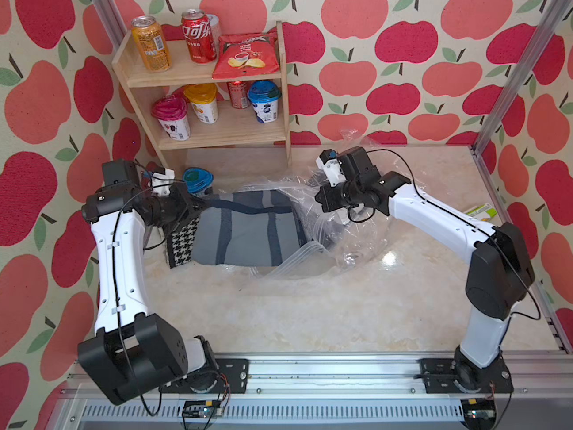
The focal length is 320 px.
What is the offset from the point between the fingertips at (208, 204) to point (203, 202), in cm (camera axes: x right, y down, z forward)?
-0.8, -0.5, -1.6
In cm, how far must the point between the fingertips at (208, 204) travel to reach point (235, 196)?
7.2
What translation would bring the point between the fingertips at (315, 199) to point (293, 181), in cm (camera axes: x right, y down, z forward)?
-6.1, -5.0, 1.4
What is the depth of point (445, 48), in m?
0.977
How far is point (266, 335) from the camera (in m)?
0.819
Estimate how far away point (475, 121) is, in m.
1.194
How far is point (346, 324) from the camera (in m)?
0.839
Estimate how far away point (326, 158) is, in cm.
78.9
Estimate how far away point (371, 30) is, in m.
0.943
